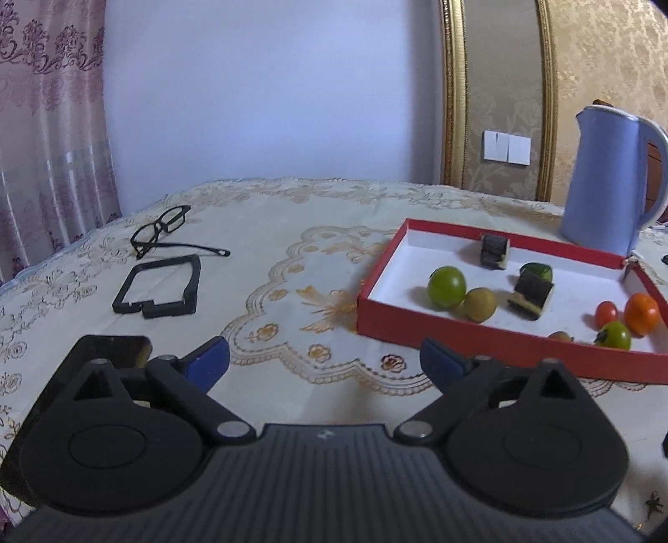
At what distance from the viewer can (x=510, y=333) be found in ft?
0.570

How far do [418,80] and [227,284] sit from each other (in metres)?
0.885

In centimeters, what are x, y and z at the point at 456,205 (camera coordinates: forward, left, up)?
(53.6, -24.3, 11.1)

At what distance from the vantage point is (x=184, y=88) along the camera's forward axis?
34.34 inches

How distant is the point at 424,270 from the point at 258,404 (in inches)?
8.62

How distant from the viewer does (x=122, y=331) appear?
0.767 feet

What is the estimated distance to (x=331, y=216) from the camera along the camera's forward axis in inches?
18.89

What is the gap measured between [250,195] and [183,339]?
42.8 cm

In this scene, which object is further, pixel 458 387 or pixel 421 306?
pixel 421 306

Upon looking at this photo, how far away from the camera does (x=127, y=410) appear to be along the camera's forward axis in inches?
2.40

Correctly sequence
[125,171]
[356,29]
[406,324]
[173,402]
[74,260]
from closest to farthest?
[173,402] → [406,324] → [74,260] → [356,29] → [125,171]

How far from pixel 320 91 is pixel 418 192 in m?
0.513

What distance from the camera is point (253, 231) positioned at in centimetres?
43.4

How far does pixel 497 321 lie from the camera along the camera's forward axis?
0.233m

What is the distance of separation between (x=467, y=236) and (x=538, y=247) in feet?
0.303

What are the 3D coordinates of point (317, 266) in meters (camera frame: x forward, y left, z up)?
(0.335, 0.009, -0.001)

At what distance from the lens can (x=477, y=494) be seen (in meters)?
0.037

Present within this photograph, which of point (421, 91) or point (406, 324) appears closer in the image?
point (406, 324)

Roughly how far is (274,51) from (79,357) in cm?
98.4

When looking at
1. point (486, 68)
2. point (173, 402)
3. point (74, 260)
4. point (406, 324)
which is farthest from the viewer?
point (486, 68)

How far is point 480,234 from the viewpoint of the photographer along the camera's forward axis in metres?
0.334

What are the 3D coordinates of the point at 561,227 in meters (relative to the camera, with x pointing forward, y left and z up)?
(0.421, -0.406, 0.064)

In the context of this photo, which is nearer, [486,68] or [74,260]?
[74,260]
